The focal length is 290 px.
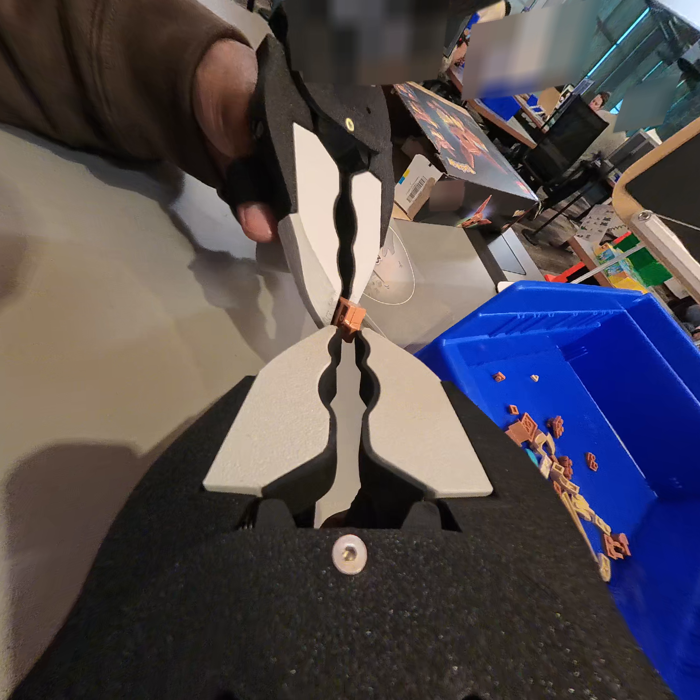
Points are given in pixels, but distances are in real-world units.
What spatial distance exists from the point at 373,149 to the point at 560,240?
4848mm

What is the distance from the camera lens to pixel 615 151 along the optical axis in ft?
9.185

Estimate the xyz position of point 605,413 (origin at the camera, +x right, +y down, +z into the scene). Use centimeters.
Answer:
(29.9, 7.5, 34.3)

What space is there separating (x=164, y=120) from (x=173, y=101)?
1.9 cm

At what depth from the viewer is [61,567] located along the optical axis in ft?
0.401

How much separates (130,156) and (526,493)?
0.339 m

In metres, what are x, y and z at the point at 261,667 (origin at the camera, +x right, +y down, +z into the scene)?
(-0.012, 0.042, 0.039)

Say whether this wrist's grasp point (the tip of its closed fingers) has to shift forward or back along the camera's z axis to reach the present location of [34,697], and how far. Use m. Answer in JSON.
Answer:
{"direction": "back", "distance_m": 0.106}

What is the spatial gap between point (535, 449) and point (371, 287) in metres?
0.207

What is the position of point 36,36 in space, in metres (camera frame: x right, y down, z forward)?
(-0.173, -0.173, 0.162)

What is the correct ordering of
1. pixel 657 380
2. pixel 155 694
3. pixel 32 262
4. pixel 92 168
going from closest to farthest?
1. pixel 155 694
2. pixel 32 262
3. pixel 92 168
4. pixel 657 380

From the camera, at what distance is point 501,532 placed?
0.188 ft

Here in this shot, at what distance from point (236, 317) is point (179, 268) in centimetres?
5.3

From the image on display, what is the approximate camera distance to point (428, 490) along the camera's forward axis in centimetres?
6.4

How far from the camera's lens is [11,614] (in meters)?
0.111

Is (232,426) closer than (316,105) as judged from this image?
Yes

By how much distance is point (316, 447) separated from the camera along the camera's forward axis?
0.238ft

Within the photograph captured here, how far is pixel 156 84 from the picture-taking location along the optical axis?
0.563 ft

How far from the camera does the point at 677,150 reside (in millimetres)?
370

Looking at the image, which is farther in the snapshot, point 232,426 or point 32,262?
point 32,262

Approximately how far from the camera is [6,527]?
0.121m

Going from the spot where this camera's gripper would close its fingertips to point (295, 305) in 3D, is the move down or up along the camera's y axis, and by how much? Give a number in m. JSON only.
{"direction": "up", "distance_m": 0.029}

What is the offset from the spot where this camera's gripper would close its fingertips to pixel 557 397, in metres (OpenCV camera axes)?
(0.225, 0.060, 0.173)

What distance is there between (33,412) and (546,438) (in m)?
0.352

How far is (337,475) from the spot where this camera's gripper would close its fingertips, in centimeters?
10.6

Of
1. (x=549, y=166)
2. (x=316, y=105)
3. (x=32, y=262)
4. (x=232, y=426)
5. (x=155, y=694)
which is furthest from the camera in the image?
(x=549, y=166)

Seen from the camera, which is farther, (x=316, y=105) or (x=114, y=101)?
(x=114, y=101)
